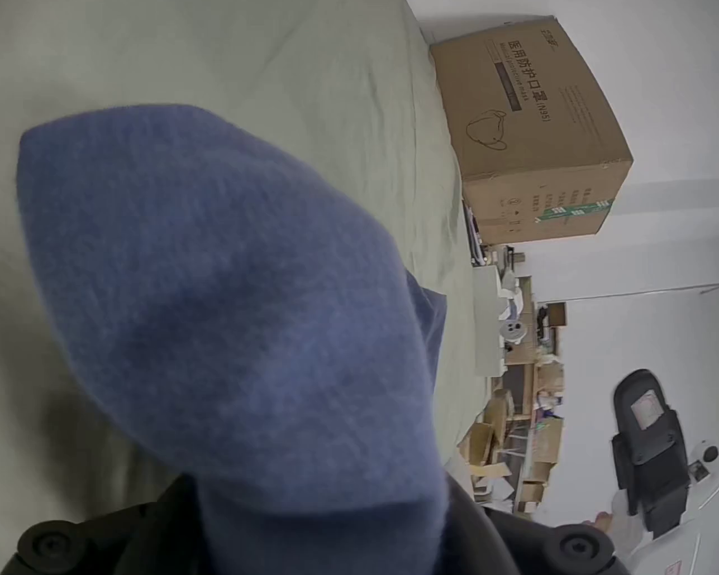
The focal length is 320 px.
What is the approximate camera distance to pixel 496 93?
0.777 meters

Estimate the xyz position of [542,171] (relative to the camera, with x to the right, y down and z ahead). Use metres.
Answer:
(0.473, -0.289, 0.696)

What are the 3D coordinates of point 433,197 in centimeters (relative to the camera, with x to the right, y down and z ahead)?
(10.4, -12.4, 42.7)

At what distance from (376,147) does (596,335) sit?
10.243ft

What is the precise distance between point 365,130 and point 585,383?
10.293 feet

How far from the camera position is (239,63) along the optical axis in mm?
115

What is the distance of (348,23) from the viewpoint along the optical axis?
0.789ft

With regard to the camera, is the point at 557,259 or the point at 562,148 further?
the point at 557,259

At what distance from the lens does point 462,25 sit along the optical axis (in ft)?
2.679

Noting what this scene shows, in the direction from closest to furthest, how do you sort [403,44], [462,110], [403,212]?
[403,212] < [403,44] < [462,110]

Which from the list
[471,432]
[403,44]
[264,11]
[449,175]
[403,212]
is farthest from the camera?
[471,432]

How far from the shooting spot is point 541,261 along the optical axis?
2.723 m

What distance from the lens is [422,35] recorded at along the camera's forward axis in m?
0.824

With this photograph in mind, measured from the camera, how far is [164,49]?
0.079 metres

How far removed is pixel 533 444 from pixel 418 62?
2.724 metres

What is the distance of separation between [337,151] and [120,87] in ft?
0.458

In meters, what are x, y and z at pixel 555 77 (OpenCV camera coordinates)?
(0.600, -0.609, 0.694)

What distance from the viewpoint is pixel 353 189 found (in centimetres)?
20.5

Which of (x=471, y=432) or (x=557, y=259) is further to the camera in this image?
(x=557, y=259)

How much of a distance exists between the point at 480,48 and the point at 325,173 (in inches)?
41.97

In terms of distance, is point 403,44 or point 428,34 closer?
point 403,44

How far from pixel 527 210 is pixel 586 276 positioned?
2299mm

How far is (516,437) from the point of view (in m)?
2.334
